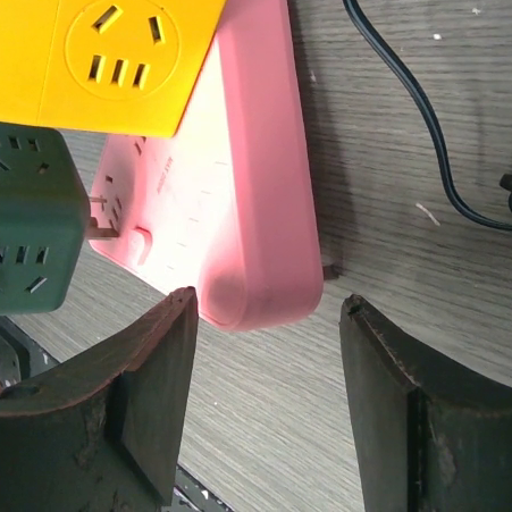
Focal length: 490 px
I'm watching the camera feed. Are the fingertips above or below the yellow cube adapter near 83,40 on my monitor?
Below.

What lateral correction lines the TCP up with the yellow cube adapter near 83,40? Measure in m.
Left by 0.045 m.

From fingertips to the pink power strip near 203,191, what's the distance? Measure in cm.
Roughly 4.0 cm.

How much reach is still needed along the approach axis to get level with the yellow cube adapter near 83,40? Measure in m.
Roughly 0.036 m.

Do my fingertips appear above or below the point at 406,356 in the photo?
Above.

